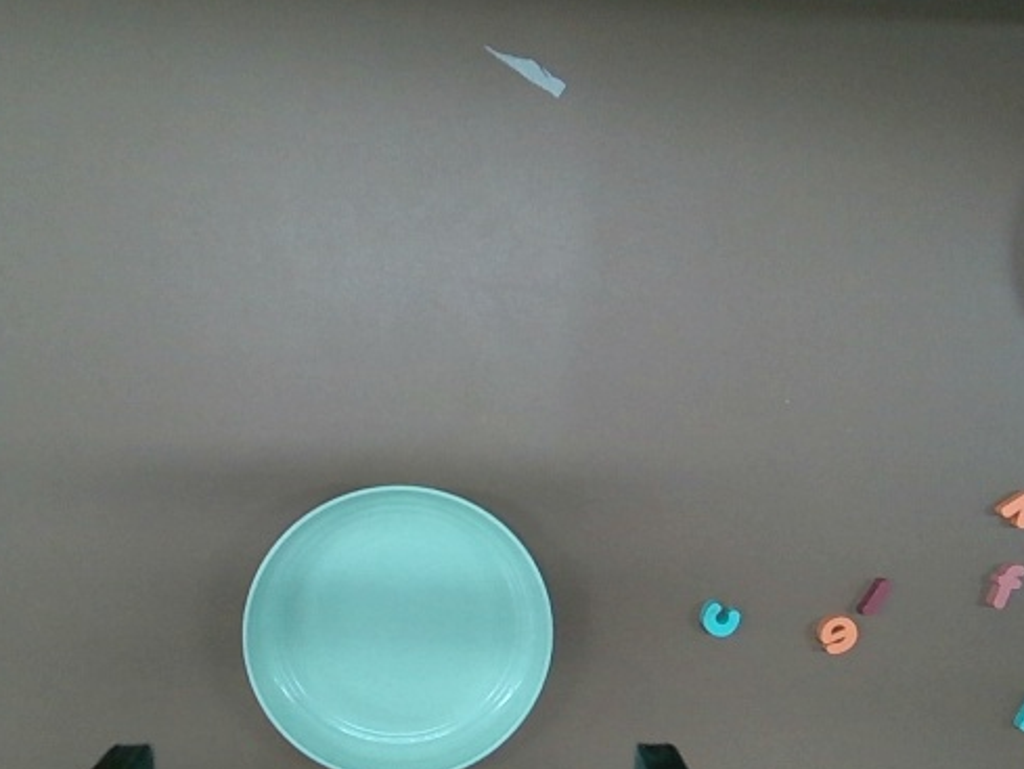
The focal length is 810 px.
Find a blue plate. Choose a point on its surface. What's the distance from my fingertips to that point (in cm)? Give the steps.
Where the fingertips would meet: pixel (397, 762), depth ≈ 16.4 cm
Blue plate: pixel (396, 629), depth ≈ 53.8 cm
Forward = object depth − fingertip depth = 53.8 − 16.4 = 37.4 cm
Right of the fingertips ≈ -2.4 cm
Down from the fingertips ≈ 5.3 cm
Straight-line distance = √(forward² + right² + down²) = √(37.4² + (-2.4)² + 5.3²) = 37.8 cm
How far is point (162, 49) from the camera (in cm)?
48.7
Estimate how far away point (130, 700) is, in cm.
53.9
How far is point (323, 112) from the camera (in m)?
0.496
